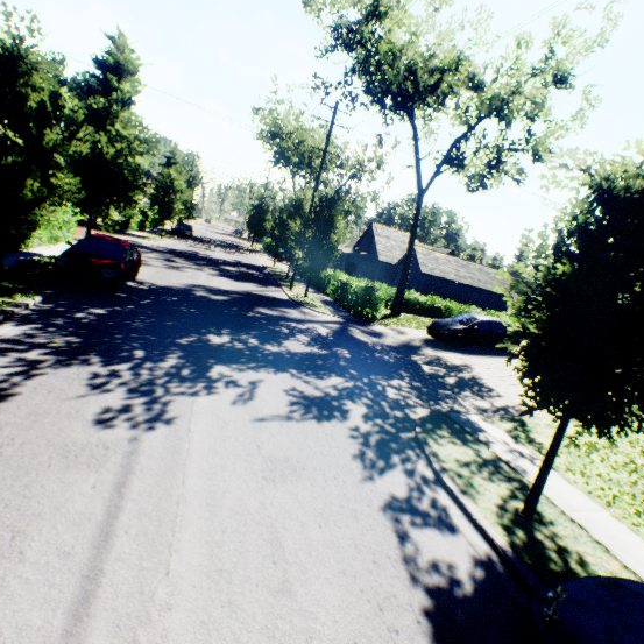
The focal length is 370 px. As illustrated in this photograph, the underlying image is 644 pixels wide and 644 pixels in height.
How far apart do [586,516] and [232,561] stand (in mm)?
6371

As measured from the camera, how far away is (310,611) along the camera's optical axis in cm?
387

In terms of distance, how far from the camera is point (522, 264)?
5.71 metres

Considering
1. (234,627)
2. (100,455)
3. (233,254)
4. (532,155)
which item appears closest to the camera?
(234,627)

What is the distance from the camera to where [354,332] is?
17049 millimetres

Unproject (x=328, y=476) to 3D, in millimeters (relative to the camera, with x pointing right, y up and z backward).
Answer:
(125, -2501, -6131)

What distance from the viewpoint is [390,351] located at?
1557cm

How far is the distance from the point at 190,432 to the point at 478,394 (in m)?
9.66

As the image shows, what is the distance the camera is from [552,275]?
19.9ft

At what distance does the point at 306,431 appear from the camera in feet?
24.0

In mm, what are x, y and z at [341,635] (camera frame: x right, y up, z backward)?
(199, -3027, -3717)

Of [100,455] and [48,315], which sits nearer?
[100,455]

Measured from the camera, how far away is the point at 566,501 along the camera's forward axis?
23.2ft

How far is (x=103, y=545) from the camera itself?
4021mm

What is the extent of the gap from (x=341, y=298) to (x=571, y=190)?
17934mm

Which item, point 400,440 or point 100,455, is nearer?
point 100,455

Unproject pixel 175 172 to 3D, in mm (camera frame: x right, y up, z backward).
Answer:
(-12891, 13179, -32875)

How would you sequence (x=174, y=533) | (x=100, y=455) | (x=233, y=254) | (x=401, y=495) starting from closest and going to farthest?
(x=174, y=533)
(x=100, y=455)
(x=401, y=495)
(x=233, y=254)

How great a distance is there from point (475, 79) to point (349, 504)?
2773 centimetres

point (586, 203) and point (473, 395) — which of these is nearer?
point (586, 203)

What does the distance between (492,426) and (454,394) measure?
2.29 metres

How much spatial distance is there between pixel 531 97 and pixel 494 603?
27020 mm

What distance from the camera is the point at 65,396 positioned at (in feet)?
21.2
